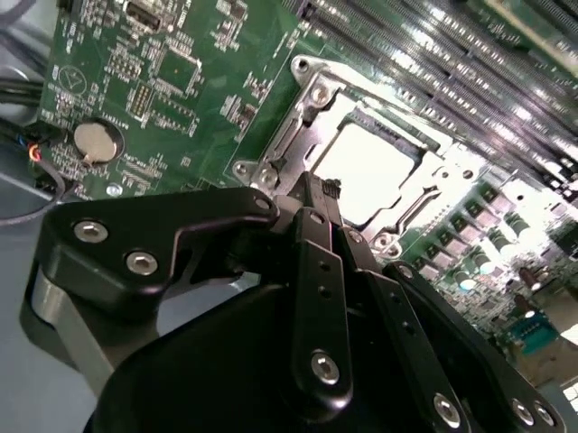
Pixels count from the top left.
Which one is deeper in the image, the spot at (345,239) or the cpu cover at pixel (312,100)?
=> The cpu cover at pixel (312,100).
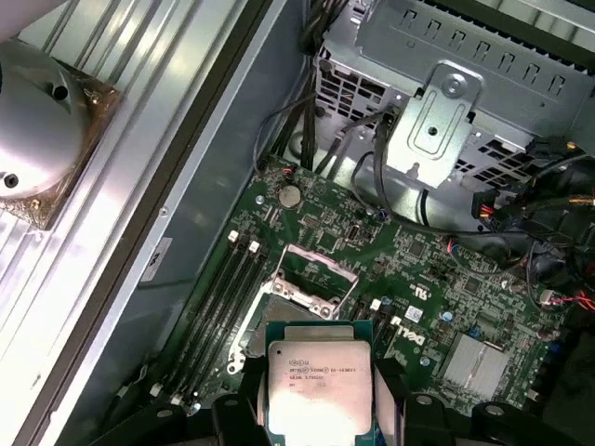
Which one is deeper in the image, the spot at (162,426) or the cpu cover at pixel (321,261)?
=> The cpu cover at pixel (321,261).
